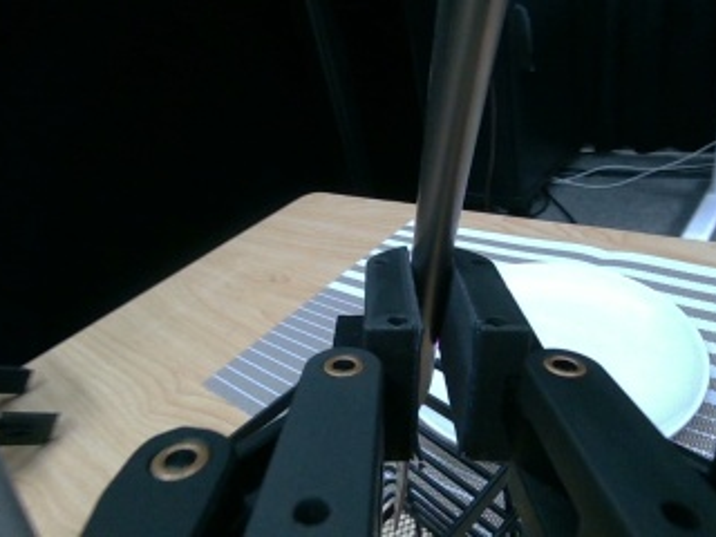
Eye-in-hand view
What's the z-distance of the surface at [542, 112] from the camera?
5.3 feet.
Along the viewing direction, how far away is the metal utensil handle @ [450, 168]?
Around 0.3 feet.
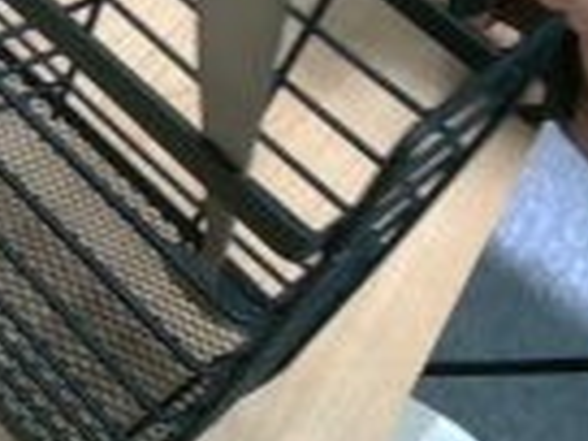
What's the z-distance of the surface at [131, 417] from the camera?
0.8 feet.
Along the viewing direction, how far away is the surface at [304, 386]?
Around 0.9 feet.
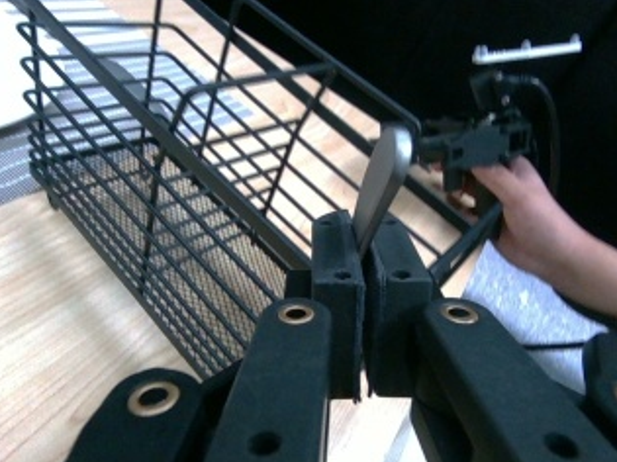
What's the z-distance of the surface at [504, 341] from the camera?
0.2 feet.
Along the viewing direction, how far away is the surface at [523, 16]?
Around 3.3 feet.
